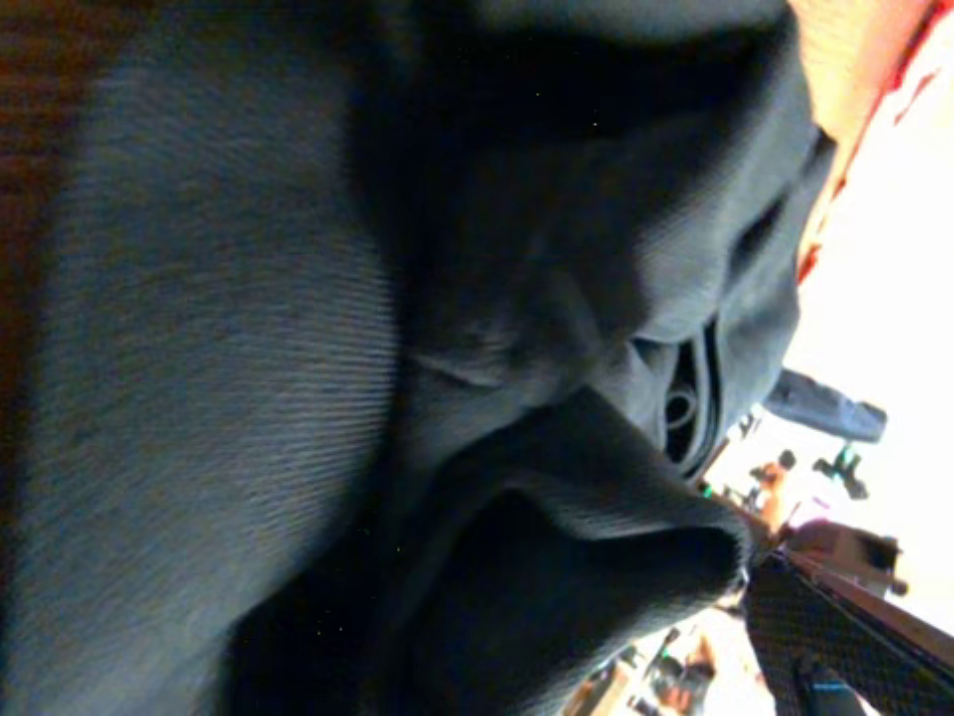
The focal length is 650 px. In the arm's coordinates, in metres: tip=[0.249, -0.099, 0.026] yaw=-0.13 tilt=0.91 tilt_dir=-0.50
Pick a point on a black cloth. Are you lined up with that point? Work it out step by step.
Black cloth: at (426, 170)
Going straight down, the gripper lands at: (261, 445)
Gap right in the image ≈ 0.035 m
Gap up in the image ≈ 0.043 m
Image right, in the arm's axes = (cos(yaw), sin(yaw)) = (cos(-0.13), sin(-0.13)) = (0.992, -0.130)
Image up, in the arm's axes = (-sin(yaw), cos(yaw)) = (0.130, 0.992)
Move = gap right * image right + gap up * image up = 0.035 * (0.992, -0.130) + 0.043 * (0.130, 0.992) = (0.040, 0.038) m
New position = tip + move = (0.249, -0.099) + (0.040, 0.038) = (0.289, -0.061) m
Distance to move = sqrt(0.040^2 + 0.038^2) = 0.055 m
Lined up (within 0.02 m)? 0.055 >= 0.02, so no
